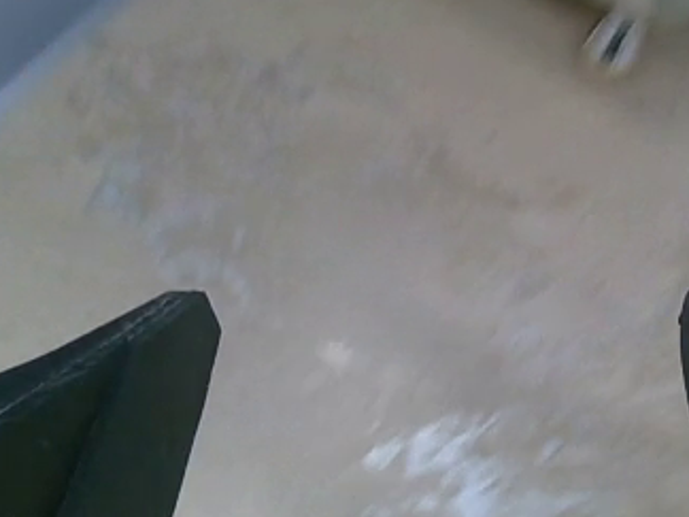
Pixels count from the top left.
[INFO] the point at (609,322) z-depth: 0.30 meters
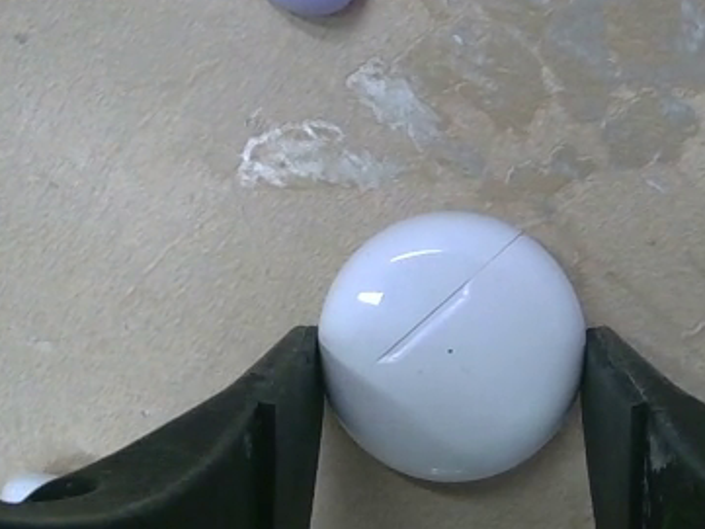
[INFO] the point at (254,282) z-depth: 0.16 meters
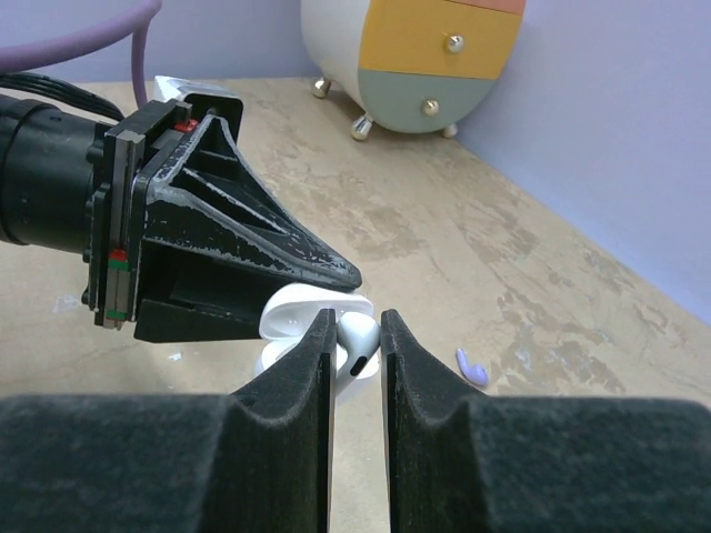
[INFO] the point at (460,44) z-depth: 0.50 meters
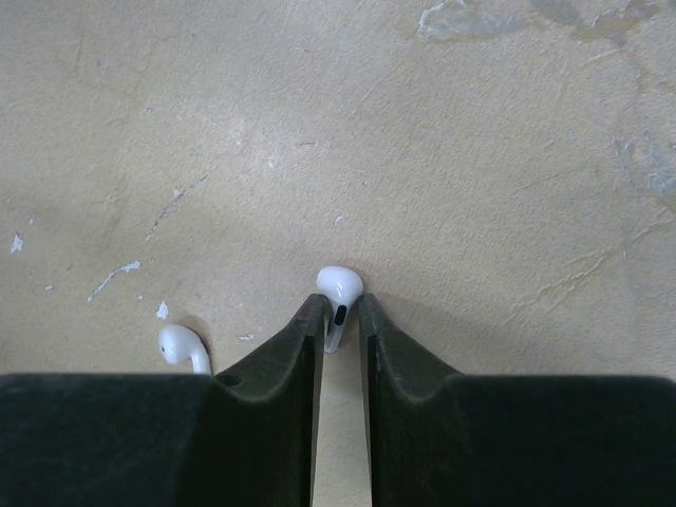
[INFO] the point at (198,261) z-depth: 0.16 meters
